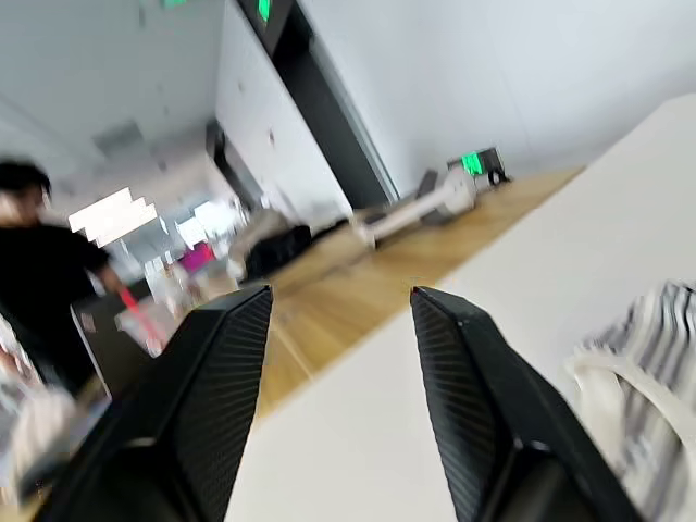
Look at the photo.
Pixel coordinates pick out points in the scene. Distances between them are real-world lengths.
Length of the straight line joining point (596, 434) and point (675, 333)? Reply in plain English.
~11.0 centimetres
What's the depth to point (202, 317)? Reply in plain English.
Approximately 7.3 centimetres.
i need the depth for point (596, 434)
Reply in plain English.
19.6 centimetres.
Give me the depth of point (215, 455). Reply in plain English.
It's 6.4 centimetres away.
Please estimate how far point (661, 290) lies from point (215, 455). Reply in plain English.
approx 36.4 centimetres
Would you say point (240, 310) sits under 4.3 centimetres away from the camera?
nope
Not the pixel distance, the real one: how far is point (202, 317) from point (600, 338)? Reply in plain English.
roughly 30.8 centimetres
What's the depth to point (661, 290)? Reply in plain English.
28.0 centimetres, roughly.
